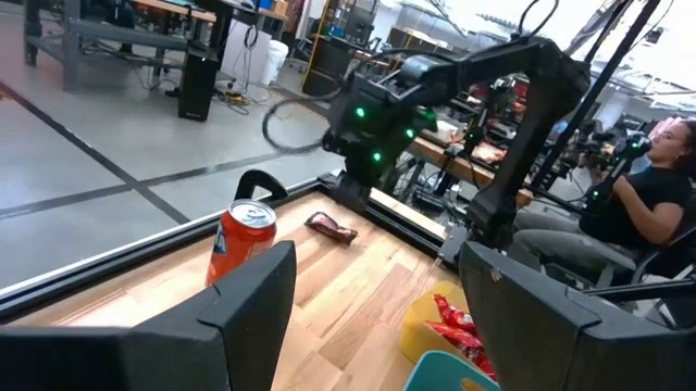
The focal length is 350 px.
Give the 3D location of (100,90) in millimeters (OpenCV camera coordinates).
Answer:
(-2222, -961, 3104)

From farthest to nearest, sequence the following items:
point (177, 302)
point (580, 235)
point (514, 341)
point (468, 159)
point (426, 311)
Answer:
point (580, 235)
point (468, 159)
point (426, 311)
point (177, 302)
point (514, 341)

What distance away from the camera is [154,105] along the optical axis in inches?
127.63

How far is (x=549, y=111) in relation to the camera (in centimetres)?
55.9

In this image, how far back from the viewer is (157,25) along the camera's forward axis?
11.545 feet

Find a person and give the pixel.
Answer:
(642, 185)

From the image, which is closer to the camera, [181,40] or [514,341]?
[514,341]

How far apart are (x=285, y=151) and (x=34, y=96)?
6.280ft

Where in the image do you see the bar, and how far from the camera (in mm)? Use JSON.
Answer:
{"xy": [328, 227], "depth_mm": 659}

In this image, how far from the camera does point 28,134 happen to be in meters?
2.14

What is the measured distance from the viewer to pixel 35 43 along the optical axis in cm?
298.5

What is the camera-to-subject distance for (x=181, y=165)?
2480 millimetres

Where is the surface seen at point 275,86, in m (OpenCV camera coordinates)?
(-1.151, -1.734, 5.434)

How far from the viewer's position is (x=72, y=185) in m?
1.87

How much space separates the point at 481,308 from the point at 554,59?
1.789 ft

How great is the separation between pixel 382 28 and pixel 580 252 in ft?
13.79

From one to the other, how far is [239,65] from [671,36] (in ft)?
16.35

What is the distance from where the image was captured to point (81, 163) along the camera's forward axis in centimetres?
207.3

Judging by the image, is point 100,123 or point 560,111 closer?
point 560,111
